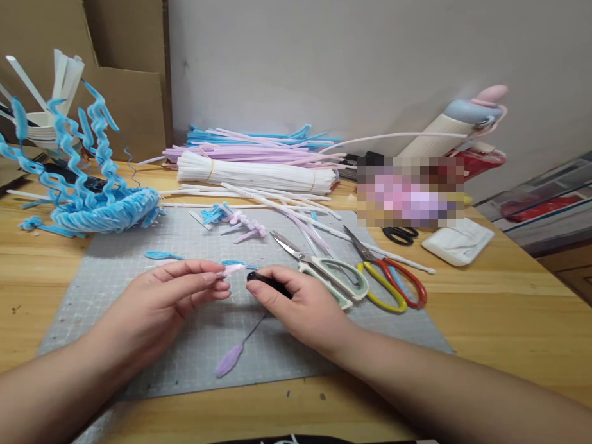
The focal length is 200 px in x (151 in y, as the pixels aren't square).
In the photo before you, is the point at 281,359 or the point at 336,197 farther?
the point at 336,197

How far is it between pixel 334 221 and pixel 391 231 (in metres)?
0.10

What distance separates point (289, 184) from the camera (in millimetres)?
400

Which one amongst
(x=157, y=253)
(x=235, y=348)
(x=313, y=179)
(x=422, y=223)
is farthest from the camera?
(x=422, y=223)

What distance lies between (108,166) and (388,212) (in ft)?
1.62

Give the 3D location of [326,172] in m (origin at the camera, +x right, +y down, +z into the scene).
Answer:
(0.053, -0.125, 0.423)

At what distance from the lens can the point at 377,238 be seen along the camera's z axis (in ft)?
1.41

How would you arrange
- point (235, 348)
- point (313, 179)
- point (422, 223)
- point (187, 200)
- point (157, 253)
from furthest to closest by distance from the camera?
point (422, 223), point (313, 179), point (187, 200), point (157, 253), point (235, 348)

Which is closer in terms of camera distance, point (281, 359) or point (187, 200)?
point (281, 359)

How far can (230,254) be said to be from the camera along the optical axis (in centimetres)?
28.2

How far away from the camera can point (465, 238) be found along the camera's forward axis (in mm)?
448

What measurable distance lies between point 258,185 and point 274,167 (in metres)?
0.05

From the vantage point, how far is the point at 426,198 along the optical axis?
1.528 ft

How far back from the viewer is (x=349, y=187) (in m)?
0.52

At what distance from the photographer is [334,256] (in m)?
0.35

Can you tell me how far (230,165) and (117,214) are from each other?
0.23 meters

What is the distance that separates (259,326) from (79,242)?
279 mm

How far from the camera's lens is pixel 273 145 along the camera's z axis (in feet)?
1.47

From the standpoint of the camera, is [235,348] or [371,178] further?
[371,178]

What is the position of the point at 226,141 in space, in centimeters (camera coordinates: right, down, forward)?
(-14.5, -22.7, 41.2)

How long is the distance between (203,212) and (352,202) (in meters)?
0.32

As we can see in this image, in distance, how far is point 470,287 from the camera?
15.32 inches

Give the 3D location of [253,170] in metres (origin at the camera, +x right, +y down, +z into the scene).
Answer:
(-0.079, -0.129, 0.375)
